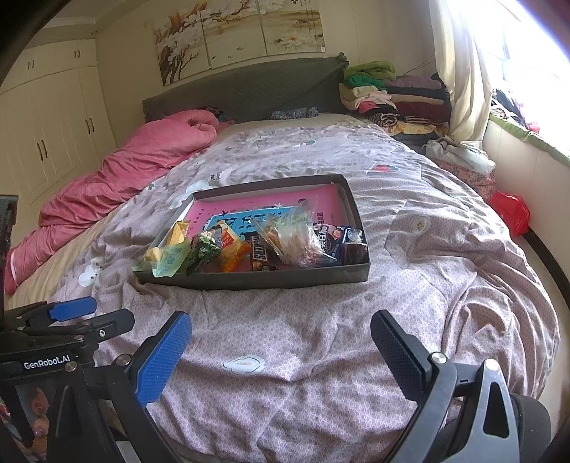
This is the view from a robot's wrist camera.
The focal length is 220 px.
**Compute the depth of the brown bar located at (259, 252) in camera coordinates. Tell me briefly.**
The camera is 0.258 metres from the brown bar located at (259, 252).

**What's the distance to the shallow dark box located at (356, 273) from the camera position? Tell me briefly.**
Around 0.210 metres.

**What depth would a depth sensor at the camera report for the pink sheet located at (321, 203)? Tell me briefly.**
0.350 metres.

**Tell me the distance from the viewpoint to the quilt located at (285, 342). Tell me briefly.**
Depth: 0.194 metres.

**Which of the point at (162, 368) or the point at (367, 318) is the shorter distance from the camera? Tell me briefly.**
I'd say the point at (162, 368).

**quick check: the point at (124, 313) or the point at (388, 254) closer to cam? Tell me briefly.**
I'd say the point at (124, 313).

**Depth of the point at (283, 108) from the viewer? Tell me briefly.**
The point at (283, 108) sits about 1.723 metres away.

**distance the pink sheet located at (321, 203) and the quilt located at (285, 342)
Tell me briefly.**
Best guess: 0.234 metres.

